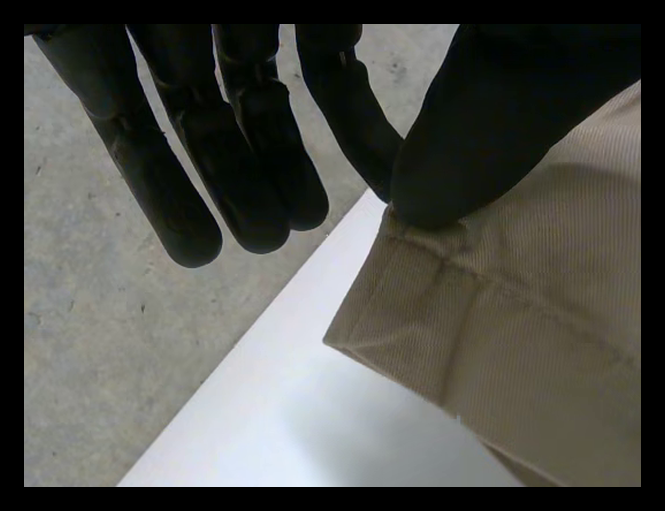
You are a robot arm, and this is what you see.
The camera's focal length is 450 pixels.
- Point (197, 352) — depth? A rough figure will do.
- 473 mm
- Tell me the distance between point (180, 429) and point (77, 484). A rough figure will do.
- 120 mm
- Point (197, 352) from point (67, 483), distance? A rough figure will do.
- 172 mm
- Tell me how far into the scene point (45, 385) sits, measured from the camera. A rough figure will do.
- 414 mm
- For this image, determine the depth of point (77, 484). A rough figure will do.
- 424 mm
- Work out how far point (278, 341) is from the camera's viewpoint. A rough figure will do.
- 412 mm
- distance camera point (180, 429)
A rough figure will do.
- 421 mm
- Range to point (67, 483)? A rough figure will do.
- 421 mm
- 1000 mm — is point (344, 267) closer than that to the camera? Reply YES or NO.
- YES
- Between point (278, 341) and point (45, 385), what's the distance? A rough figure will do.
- 229 mm
